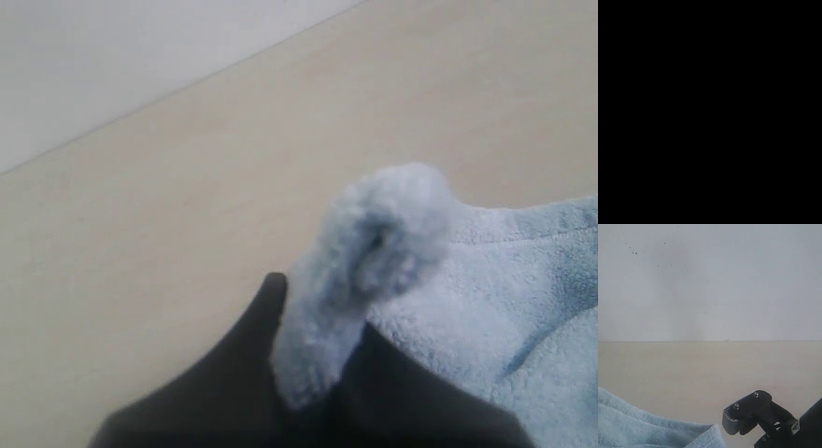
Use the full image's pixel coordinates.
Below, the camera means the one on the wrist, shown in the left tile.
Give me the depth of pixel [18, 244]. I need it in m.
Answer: Around 0.519 m.
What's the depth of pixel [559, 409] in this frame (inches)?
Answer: Somewhere near 8.8 in.
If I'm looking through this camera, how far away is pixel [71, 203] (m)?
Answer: Roughly 0.531 m.
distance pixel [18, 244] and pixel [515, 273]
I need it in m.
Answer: approx 0.505 m
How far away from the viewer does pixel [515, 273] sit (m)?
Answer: I'd say 0.268 m.
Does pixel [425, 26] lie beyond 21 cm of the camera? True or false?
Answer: True
